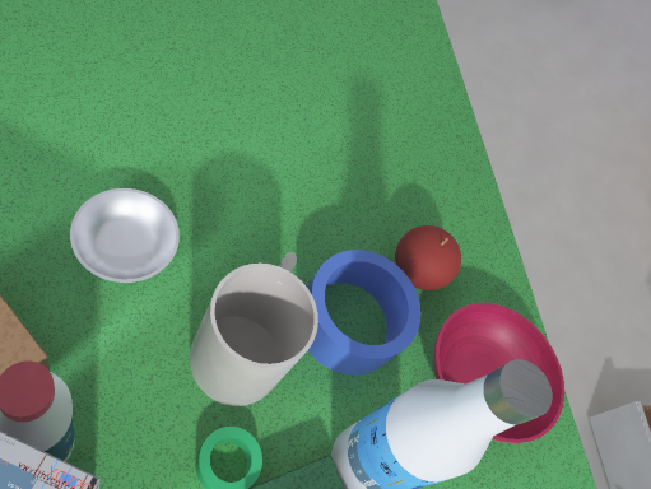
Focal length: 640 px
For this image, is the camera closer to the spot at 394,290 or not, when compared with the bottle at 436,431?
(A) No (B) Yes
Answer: (A)
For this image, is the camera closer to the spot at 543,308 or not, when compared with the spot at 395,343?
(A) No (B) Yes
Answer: (A)
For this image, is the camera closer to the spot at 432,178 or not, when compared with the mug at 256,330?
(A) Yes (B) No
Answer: (B)
